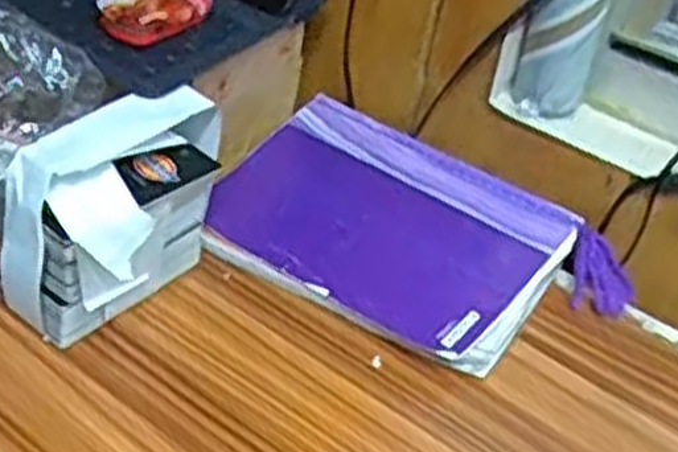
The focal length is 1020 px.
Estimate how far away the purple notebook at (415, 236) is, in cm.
63.5
